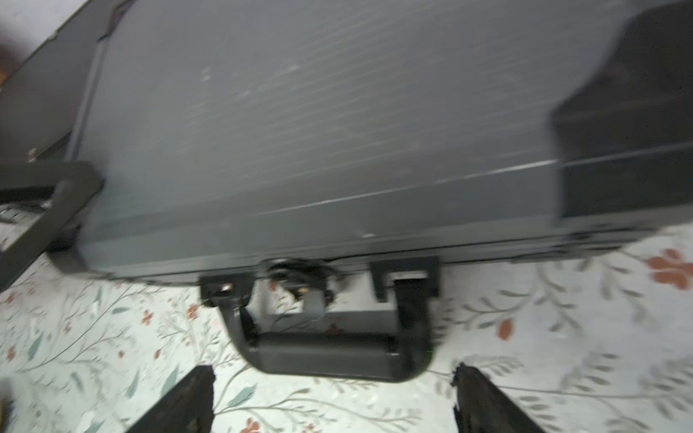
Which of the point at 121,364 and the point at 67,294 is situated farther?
the point at 67,294

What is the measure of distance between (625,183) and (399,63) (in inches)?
3.03

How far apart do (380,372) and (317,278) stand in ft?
0.198

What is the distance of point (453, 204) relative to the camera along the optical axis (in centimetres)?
9.2

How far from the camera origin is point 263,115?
0.425 feet

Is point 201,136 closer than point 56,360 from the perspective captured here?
Yes

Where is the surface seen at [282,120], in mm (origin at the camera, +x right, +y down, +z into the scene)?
(-28, -39, 124)

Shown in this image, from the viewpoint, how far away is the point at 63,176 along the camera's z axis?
0.146m

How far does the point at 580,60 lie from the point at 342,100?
7.5 centimetres

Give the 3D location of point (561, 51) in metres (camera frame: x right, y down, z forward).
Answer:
(0.064, -0.046, 0.088)

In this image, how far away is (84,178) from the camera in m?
0.153

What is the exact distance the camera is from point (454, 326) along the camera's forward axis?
0.550 ft

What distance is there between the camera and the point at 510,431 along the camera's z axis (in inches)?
2.68

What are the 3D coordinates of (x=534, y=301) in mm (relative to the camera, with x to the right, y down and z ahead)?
(102, 44, 157)

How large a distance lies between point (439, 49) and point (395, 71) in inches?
0.63

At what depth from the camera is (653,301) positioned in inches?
5.56

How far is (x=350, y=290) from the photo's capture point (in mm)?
195

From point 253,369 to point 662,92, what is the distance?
239 mm

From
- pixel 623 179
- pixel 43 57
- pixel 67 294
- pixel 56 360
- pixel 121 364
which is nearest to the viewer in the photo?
pixel 623 179

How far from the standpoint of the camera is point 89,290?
0.300m

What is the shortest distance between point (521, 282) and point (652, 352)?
0.188 ft

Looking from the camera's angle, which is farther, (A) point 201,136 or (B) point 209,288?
(B) point 209,288

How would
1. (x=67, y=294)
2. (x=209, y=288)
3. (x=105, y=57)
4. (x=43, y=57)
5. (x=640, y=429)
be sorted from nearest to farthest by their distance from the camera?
1. (x=640, y=429)
2. (x=209, y=288)
3. (x=105, y=57)
4. (x=67, y=294)
5. (x=43, y=57)
